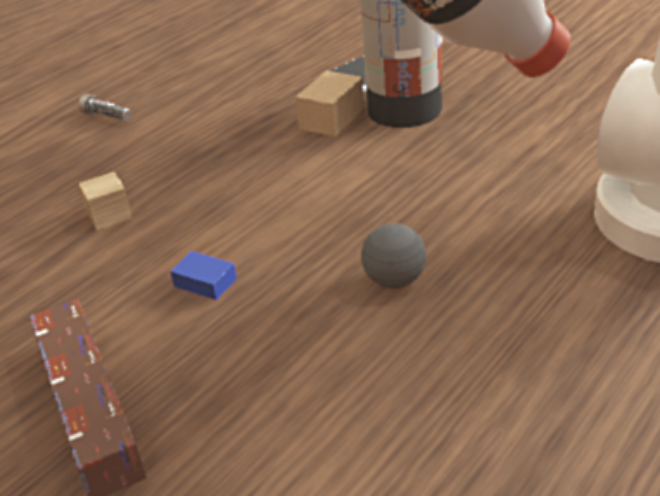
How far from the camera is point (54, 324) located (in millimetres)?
713

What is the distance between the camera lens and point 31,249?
866 mm

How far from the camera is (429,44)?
3.096 ft

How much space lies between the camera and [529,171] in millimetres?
902

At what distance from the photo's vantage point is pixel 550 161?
91.4cm

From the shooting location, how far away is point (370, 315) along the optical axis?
74.6cm

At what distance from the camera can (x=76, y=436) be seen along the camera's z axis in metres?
0.61

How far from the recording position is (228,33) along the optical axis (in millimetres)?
1257

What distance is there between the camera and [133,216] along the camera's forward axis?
0.90 metres
